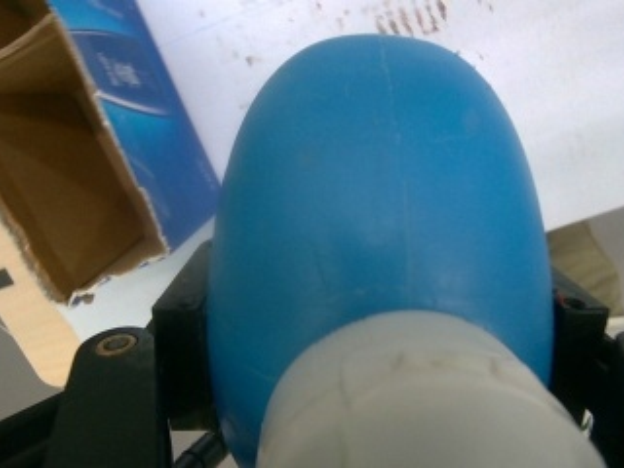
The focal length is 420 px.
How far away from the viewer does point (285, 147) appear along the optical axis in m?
0.076

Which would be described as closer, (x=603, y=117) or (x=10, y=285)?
(x=603, y=117)

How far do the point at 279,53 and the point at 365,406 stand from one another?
1.298 feet

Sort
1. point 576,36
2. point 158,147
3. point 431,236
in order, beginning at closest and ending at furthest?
point 431,236 < point 158,147 < point 576,36

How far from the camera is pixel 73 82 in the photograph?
37.5cm

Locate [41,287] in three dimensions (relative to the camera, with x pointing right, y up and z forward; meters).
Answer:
(-0.185, -0.037, 0.291)

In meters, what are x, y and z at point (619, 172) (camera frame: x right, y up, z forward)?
(0.308, 0.062, 0.417)

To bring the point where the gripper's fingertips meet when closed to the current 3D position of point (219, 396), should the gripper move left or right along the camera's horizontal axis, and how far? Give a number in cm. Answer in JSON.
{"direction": "left", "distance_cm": 2.8}

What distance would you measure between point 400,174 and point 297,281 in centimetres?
2.5

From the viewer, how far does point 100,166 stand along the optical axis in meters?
0.407

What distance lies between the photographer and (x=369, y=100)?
7.6 cm

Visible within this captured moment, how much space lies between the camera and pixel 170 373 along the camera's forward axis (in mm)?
79

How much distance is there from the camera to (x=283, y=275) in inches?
2.81

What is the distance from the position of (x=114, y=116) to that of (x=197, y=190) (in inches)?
4.31

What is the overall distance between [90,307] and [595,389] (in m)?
0.510

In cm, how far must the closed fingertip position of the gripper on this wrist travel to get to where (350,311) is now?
4.6

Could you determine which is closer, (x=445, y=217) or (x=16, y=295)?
(x=445, y=217)

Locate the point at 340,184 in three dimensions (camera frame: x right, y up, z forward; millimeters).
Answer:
(5, 8, 71)

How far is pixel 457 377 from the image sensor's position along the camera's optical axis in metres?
0.050

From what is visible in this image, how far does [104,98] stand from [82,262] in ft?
0.452

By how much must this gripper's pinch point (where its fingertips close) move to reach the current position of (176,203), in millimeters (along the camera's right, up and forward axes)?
(-110, 30, 198)

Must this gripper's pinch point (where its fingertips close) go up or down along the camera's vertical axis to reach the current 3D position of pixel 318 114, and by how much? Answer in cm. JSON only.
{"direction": "up", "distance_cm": 2.9}

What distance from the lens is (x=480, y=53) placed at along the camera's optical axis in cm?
38.9

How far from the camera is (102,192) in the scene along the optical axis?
1.290 feet

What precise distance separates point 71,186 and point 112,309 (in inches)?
7.05

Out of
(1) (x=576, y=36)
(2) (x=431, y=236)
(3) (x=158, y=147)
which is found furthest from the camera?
(1) (x=576, y=36)
